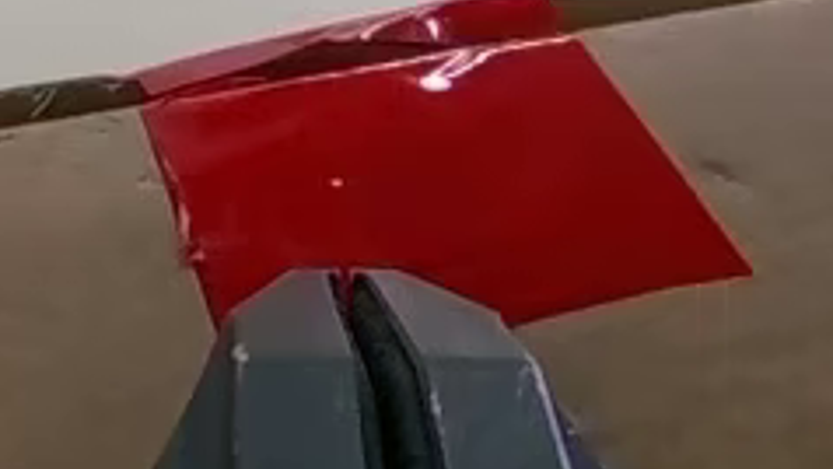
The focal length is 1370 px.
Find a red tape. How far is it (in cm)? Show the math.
Position in the image: (484, 169)
Endpoints: (178, 227), (644, 128)
Size in pixels = √((644 - 178)² + (227 - 128)²) = 476 px
Physical size ≈ 4.5 cm
Distance from the camera = focal length · physical size / size in pixels = 1370 · 4.5 / 476 = 13.0 cm
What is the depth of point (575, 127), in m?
0.129
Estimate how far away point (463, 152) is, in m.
0.127
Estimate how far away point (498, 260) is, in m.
0.118
